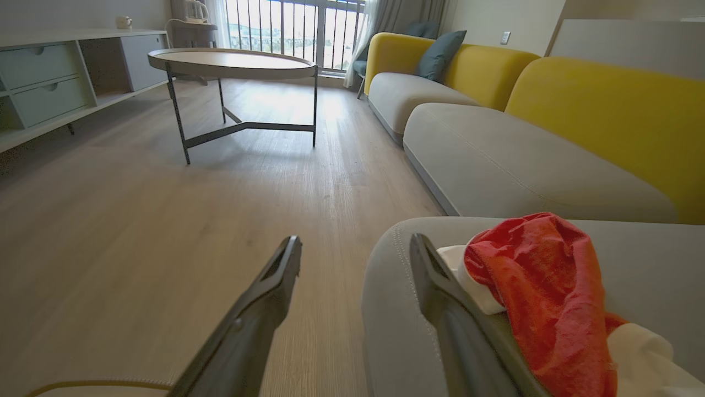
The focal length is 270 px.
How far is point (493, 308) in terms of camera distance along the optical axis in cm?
31.7

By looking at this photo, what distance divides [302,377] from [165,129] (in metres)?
1.77

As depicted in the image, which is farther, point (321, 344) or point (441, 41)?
point (441, 41)

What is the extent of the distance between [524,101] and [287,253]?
1827 millimetres

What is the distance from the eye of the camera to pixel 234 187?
1229mm

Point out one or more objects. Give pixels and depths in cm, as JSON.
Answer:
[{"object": "oval coffee table", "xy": [231, 63], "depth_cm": 119.6}, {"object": "low sideboard", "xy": [50, 82], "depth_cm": 118.0}, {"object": "grey seat", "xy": [396, 309], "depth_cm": 40.2}]

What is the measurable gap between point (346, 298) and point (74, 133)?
1907mm

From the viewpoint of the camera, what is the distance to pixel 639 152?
94.8 centimetres

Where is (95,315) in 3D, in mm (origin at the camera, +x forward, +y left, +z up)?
(658, 634, -289)

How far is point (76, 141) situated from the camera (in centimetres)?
146.7

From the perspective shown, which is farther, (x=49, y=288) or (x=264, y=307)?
(x=49, y=288)

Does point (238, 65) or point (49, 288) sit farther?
point (238, 65)

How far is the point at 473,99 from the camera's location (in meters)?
1.82

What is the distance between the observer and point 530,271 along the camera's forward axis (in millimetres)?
318

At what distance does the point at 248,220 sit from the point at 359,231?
1.384ft

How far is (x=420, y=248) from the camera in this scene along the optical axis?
10.0 cm

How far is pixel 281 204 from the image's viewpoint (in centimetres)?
114.9

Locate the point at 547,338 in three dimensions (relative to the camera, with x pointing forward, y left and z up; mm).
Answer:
(271, -199, -142)
